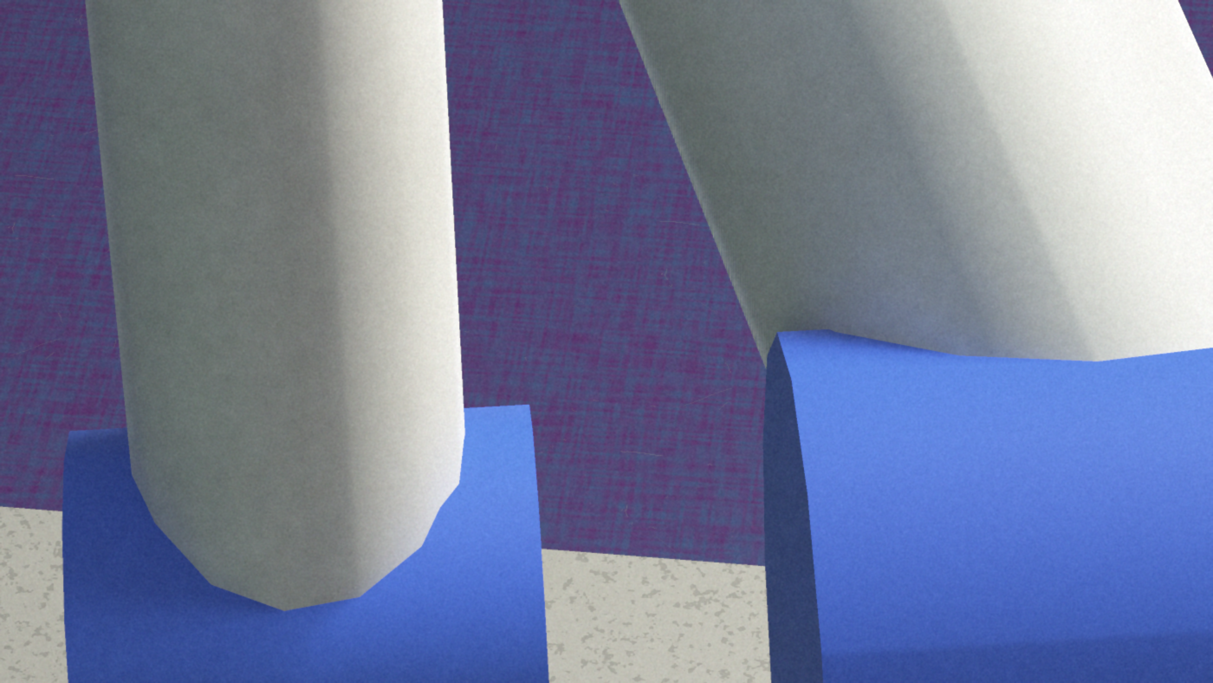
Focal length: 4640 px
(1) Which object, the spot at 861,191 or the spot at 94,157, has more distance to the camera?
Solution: The spot at 94,157.
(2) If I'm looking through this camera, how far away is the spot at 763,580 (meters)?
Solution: Roughly 1.109 meters.
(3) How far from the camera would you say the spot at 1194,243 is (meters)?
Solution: Roughly 0.537 meters.
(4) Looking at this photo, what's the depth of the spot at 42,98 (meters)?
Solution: Roughly 2.421 meters.
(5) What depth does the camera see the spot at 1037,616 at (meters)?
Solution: Roughly 0.507 meters.
